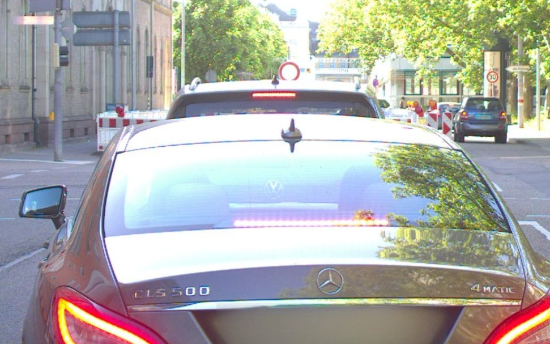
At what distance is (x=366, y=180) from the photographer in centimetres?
763

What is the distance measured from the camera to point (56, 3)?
160ft

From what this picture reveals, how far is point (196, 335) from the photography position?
5.72 metres

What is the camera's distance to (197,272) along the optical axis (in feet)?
18.9

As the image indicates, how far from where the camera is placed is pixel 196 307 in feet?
18.7

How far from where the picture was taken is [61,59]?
5706 centimetres

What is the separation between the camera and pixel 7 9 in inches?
1977
